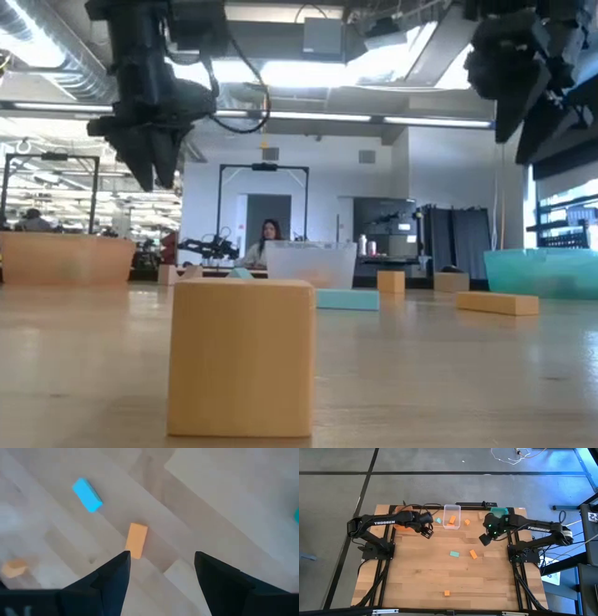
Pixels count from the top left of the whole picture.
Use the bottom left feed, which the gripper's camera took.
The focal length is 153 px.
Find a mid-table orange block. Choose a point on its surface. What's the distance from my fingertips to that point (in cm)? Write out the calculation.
Where the fingertips would meet: at (164, 557), depth ≈ 10.9 cm
Mid-table orange block: at (136, 540), depth ≈ 27.3 cm
Ahead = object depth - fingertip depth = 27.3 - 10.9 = 16.4 cm
Right of the fingertips ≈ -3.4 cm
Down from the fingertips ≈ -0.3 cm
Straight-line distance = √(ahead² + right² + down²) = √(16.4² + (-3.4)² + (-0.3)²) = 16.8 cm
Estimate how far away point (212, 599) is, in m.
0.081
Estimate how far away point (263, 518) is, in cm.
22.7
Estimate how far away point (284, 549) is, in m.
0.223
